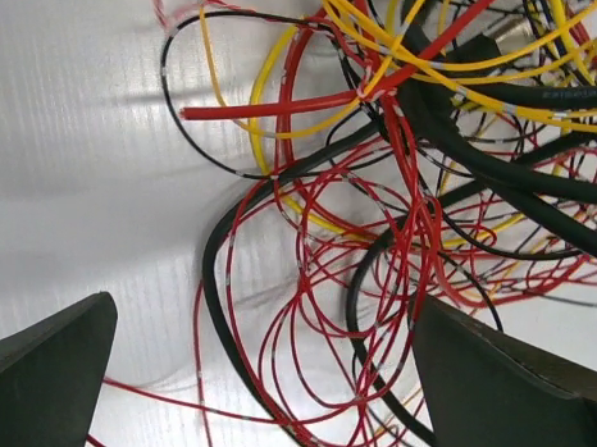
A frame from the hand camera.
The distance from the camera to the surface at x=254, y=282 is 8 inches.
Along the camera's viewing axis, the surface at x=589, y=419 is 3 inches out.
From where the picture was taken, the surface at x=174, y=176 is about 7 inches away.
From the lens, the surface at x=496, y=136 is about 9 inches away.
In camera coordinates, the surface at x=406, y=217 has a depth of 9 inches.
The distance between the camera and the surface at x=217, y=255 comes out to 8 inches.
Measured from the camera, the surface at x=249, y=286 is 8 inches away.
